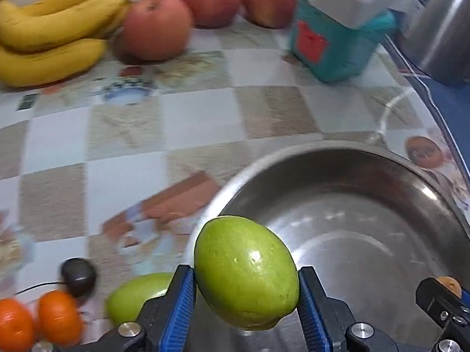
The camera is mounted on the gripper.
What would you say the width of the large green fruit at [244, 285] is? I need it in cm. 3.8 cm
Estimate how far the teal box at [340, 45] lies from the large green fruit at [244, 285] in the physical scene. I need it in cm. 23.5 cm
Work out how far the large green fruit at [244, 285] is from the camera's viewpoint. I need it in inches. 4.0 in
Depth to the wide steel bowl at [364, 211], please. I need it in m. 0.226 m
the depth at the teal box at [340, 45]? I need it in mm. 239 mm
